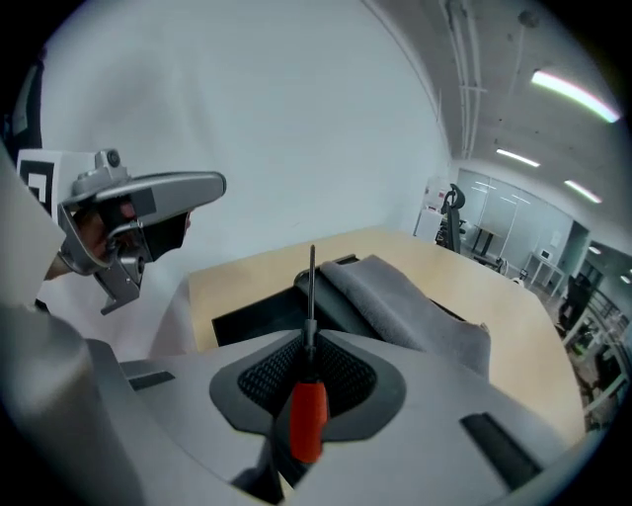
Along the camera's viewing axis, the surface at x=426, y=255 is 54.2 cm out.
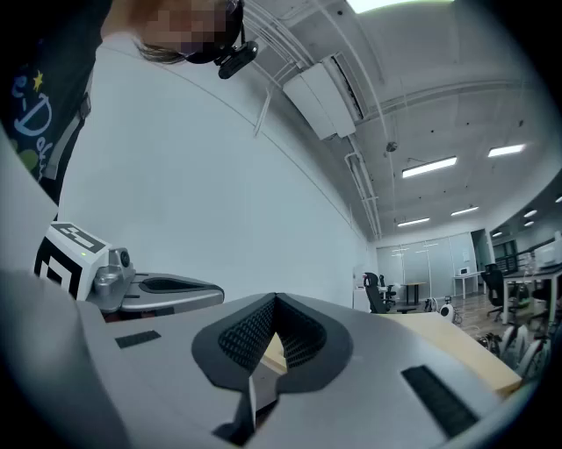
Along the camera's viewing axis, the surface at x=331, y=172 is 235.8 cm out.
